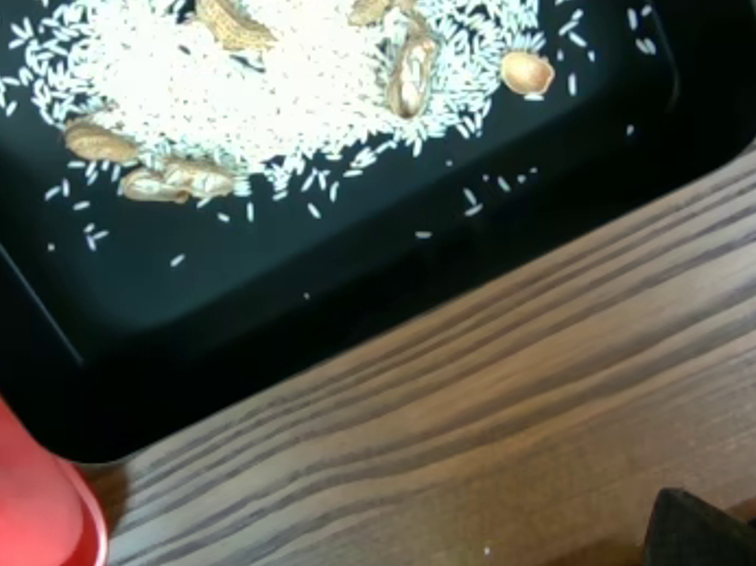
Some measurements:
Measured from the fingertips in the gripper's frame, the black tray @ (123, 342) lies 7.3cm left, 7.5cm down and 17.1cm forward.
